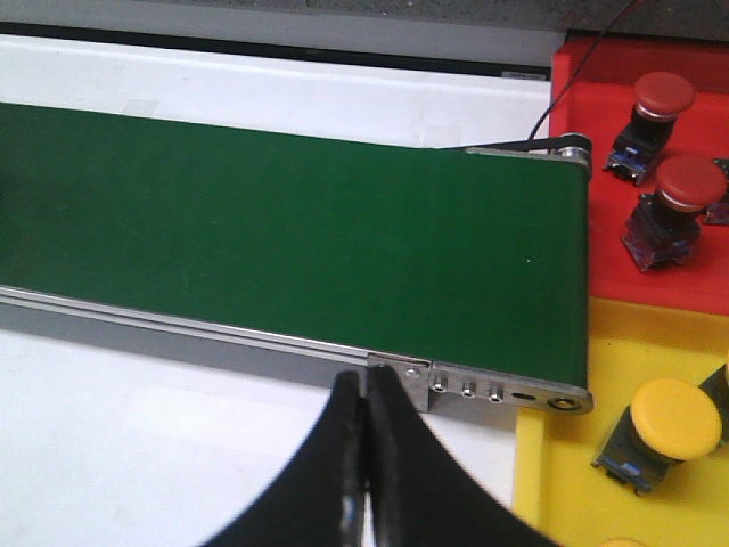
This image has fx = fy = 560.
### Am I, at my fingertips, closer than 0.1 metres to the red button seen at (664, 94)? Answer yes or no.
No

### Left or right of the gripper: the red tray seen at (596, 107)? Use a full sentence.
In the photo, the red tray seen at (596, 107) is found to the right of the gripper.

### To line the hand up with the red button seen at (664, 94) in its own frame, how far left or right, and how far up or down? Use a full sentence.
Aligning the claw with the red button seen at (664, 94) in the gripper's own frame takes 0.194 metres right and 0.043 metres up.

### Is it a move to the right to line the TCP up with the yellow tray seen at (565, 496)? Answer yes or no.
Yes

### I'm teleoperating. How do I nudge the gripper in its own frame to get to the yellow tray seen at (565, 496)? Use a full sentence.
The fingertips will meet the yellow tray seen at (565, 496) after a gripper-frame move of 0.108 metres right, 0.159 metres down and 0.149 metres forward.

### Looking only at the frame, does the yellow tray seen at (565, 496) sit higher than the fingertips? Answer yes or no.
No.

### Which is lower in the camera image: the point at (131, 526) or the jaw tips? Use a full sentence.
In the camera image, the point at (131, 526) appears lower than the jaw tips.

